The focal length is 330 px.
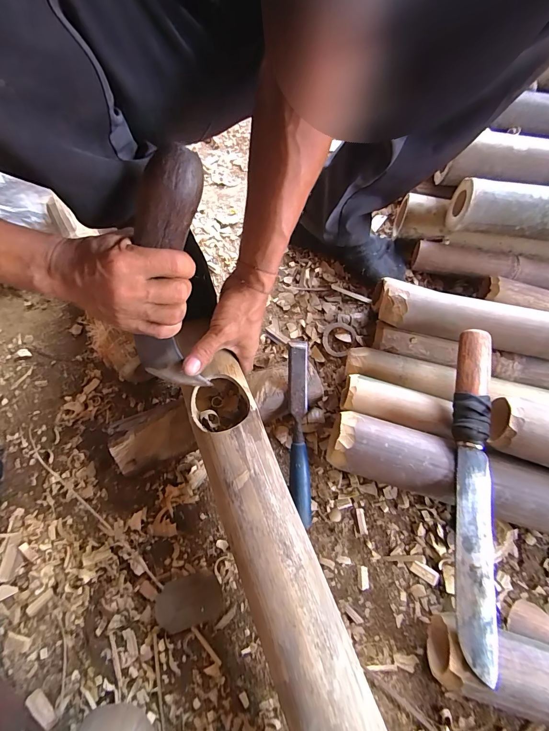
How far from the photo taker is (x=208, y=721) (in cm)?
33.9

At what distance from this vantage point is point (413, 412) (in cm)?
40.8

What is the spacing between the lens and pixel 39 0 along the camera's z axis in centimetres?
16.6

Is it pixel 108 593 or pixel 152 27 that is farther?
pixel 108 593

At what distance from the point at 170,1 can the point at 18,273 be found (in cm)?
24.5

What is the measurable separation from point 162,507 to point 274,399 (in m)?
0.193

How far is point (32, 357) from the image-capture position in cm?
50.6

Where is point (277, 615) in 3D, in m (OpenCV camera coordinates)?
(0.003, 0.215, 0.287)

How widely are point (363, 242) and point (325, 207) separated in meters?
0.082

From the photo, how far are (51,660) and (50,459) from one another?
0.218m

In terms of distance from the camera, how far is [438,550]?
41.1 centimetres

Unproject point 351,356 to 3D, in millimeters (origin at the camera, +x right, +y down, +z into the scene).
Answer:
(106, -12, 459)

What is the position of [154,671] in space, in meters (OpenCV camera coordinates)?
(-0.128, 0.329, 0.358)

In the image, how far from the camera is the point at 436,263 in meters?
0.528

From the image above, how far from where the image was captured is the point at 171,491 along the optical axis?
41.8 centimetres

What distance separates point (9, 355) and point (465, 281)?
730mm

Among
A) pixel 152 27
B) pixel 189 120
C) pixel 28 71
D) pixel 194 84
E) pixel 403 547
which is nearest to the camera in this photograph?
pixel 28 71

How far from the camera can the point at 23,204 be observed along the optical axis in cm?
54.5

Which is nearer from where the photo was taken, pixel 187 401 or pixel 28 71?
pixel 28 71

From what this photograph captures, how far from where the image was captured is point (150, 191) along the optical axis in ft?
0.847

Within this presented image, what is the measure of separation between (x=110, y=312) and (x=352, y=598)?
1.344 ft

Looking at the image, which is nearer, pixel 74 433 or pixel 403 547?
pixel 403 547

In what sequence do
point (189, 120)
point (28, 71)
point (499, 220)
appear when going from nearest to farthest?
point (28, 71)
point (189, 120)
point (499, 220)
